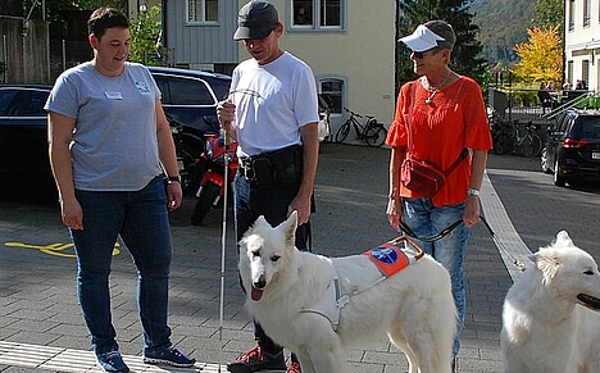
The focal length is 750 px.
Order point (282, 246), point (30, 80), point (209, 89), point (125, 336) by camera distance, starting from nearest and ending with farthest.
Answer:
point (282, 246), point (125, 336), point (209, 89), point (30, 80)

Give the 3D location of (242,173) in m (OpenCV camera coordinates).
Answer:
(-0.35, -0.08, 4.78)

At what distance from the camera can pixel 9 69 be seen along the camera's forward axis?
74.7ft

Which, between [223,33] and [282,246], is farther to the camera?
[223,33]

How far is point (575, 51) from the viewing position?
34.1 meters

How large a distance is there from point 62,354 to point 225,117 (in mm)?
1923

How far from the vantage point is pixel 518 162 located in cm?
2553

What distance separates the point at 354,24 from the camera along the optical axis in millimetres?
25802

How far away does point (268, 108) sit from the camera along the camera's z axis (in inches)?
182

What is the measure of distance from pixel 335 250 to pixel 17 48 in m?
16.9

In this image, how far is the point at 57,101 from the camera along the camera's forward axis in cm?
444

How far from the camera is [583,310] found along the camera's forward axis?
3.89 metres

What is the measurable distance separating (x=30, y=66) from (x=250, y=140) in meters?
21.1

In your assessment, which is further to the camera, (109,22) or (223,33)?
(223,33)

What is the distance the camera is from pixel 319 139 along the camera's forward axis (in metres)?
4.81

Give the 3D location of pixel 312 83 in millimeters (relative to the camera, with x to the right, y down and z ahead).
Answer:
(77, -635, 4633)

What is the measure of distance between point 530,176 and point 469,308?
1527cm

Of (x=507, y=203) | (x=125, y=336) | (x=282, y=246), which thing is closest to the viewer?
(x=282, y=246)

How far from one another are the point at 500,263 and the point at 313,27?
60.8ft

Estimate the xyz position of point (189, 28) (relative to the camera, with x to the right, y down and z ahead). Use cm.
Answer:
(-395, -566, 2714)

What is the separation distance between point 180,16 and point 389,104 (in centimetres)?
812

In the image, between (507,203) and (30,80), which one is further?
(30,80)

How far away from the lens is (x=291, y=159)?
15.2ft
